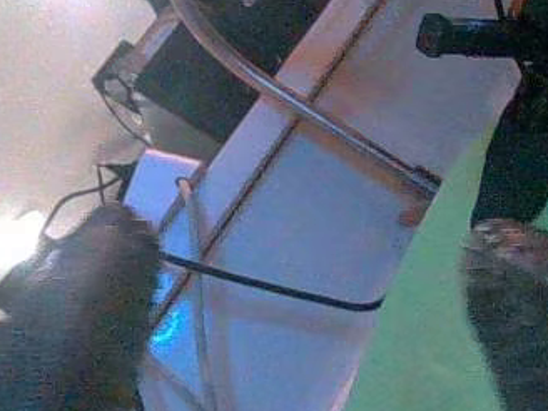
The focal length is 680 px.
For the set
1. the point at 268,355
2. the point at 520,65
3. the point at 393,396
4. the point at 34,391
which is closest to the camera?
the point at 34,391

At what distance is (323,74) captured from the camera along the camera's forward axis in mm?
620

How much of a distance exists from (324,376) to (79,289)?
503 millimetres

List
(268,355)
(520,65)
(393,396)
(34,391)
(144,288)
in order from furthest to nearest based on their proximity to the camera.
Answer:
(268,355) → (393,396) → (520,65) → (144,288) → (34,391)

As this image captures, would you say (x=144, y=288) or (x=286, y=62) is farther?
(x=286, y=62)

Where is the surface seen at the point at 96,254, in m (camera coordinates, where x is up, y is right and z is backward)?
(-0.006, -0.023, -0.085)

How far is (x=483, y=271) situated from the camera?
0.096m

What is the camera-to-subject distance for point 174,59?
71.7cm

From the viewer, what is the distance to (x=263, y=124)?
1.952 feet

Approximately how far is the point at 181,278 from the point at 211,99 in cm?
22.5

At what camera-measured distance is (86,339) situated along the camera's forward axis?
72 millimetres

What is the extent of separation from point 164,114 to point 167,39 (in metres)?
0.081

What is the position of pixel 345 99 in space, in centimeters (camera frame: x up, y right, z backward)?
(9.9, 6.5, -63.0)

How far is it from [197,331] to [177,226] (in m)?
0.089

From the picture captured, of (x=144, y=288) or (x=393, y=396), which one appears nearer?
(x=144, y=288)

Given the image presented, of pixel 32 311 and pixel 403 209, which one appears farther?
pixel 403 209

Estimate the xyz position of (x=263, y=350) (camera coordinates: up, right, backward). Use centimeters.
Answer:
(-12.0, -1.0, -56.2)

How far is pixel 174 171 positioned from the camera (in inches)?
22.08

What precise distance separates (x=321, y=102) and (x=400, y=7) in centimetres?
12.9

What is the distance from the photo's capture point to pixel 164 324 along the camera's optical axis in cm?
55.6

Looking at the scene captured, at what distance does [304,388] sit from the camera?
556mm

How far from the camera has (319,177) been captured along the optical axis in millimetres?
600

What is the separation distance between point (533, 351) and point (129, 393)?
50mm
